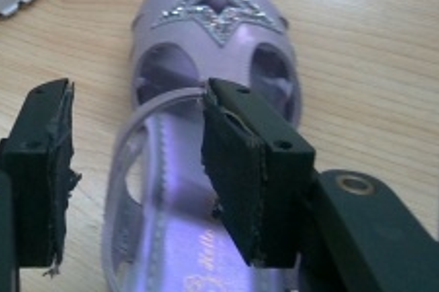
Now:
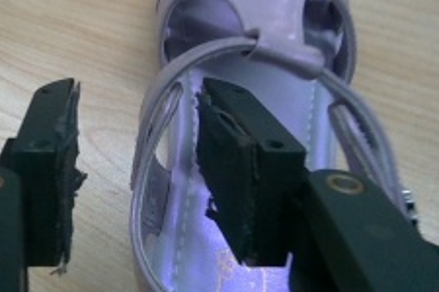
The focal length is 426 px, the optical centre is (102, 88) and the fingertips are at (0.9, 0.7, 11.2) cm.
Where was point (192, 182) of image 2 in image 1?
[162, 214]
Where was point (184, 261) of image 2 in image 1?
[155, 287]
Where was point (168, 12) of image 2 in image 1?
[139, 64]
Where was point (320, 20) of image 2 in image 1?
[274, 69]
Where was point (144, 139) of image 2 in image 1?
[116, 171]
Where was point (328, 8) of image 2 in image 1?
[279, 60]
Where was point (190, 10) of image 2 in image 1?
[160, 61]
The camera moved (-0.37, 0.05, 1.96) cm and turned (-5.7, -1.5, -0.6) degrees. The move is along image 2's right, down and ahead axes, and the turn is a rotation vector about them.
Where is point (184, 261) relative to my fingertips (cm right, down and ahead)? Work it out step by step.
In image 1: (155, 287)
Lens distortion: small
Corrected for the turn = (155, 287) rotated by (5.7, 1.5, 0.6) degrees = (162, 239)
Parallax in x = 162 − 184 = -22 px
Pixels from centre = 162 − 102 = 60 px
Depth = (focal length × move right − pixels from centre × move ahead) / parallax = (426 × (-0.37) − 60 × 1.96) / (-22) = (-157.62 − 117.6) / (-22) = -275.22 / (-22) = 12.5 cm
Right of the camera = (x − centre x) × depth / focal length = (184 − 102) × 12.5 / 426 = 2.4 cm
Down from the camera = (y − centre y) × depth / focal length = (261 − 88) × 12.5 / 426 = 5.1 cm
From the fingertips = (right, down, depth) − fingertips = (2.4, 5.1, 12.5) − (0.9, 0.7, 11.2) = (1.5, 4.4, 1.3) cm
Would closing now pinch that exact spot? no
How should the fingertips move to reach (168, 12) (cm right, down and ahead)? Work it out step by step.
In image 1: (139, 64)
Lens distortion: small
Corrected for the turn = (139, 64) rotated by (5.7, 1.5, 0.6) degrees = (151, 21)
Parallax in x = 151 − 168 = -17 px
Pixels from centre = 151 − 102 = 49 px
Depth = (focal length × move right − pixels from centre × move ahead) / parallax = (426 × (-0.37) − 49 × 1.96) / (-17) = (-157.62 − 96.04) / (-17) = -253.66 / (-17) = 14.9 cm
Right of the camera = (x − centre x) × depth / focal length = (168 − 102) × 14.9 / 426 = 2.3 cm
Down from the camera = (y − centre y) × depth / focal length = (12 − 88) × 14.9 / 426 = -2.7 cm
From the fingertips = (right, down, depth) − fingertips = (2.3, -2.7, 14.9) − (0.9, 0.7, 11.2) = (1.4, -3.4, 3.7) cm
Would closing now pinch that exact spot? no
